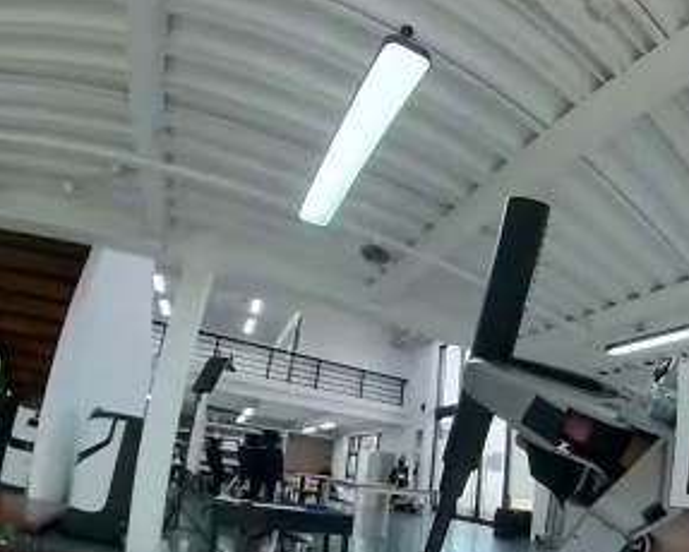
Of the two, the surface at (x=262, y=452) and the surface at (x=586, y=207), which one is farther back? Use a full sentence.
In terms of distance to the camera, between the surface at (x=262, y=452) and the surface at (x=586, y=207) the larger belongs to the surface at (x=262, y=452).
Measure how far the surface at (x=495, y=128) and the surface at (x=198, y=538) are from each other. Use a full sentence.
The estimated distance from the surface at (x=198, y=538) to the surface at (x=495, y=128) is 3.53 m.
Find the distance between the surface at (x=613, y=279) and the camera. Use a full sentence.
Looking through the camera, the surface at (x=613, y=279) is about 2.71 m away.
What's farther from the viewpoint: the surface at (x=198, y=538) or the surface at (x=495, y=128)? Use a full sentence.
Of the surface at (x=198, y=538) and the surface at (x=495, y=128), the camera is farther from the surface at (x=198, y=538).
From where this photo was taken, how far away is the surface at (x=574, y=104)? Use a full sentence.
The surface at (x=574, y=104) lies at roughly 1.64 m from the camera.
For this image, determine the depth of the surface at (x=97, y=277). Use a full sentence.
The distance from the camera to the surface at (x=97, y=277) is 3.03 m.
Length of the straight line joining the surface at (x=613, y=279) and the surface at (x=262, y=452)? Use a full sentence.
The distance of the surface at (x=613, y=279) from the surface at (x=262, y=452) is about 3.71 m.
